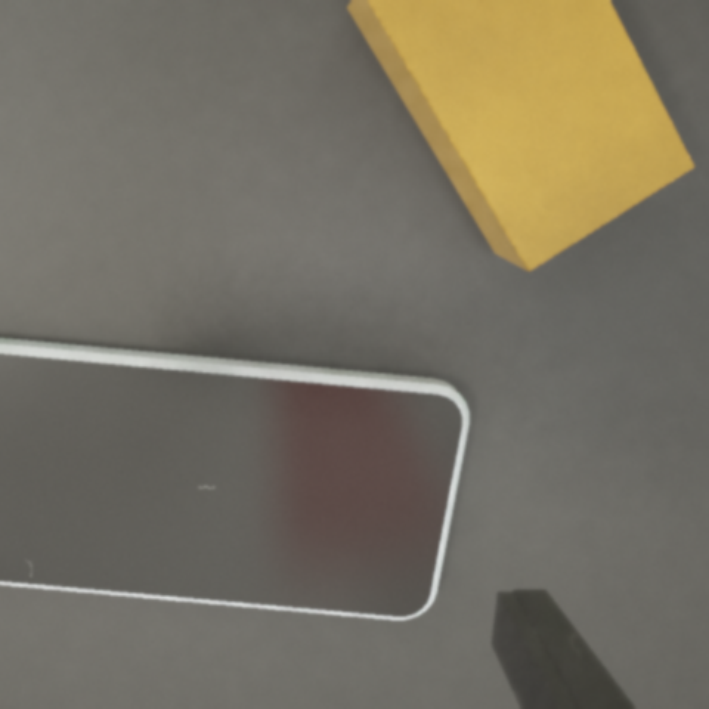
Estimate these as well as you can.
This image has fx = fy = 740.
Q: gripper axis vs the phone: inside 5 centimeters? Format: JSON
A: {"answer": true}
Q: how far ahead along the gripper direction is the phone
Give it in cm. Format: JSON
A: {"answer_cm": 9.1}
Q: Is the robot's tool lined up with the spot at (260, 474), allowing 1 centimeter of error? Format: JSON
A: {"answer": false}
Q: From the wrist camera view, is the block on the gripper's left side? Format: JSON
A: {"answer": false}
Q: Is the block higher or lower than the gripper's aim point in the wrist camera, and by what distance, in cm? Format: JSON Use signs: + is down.
A: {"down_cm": -7.2}
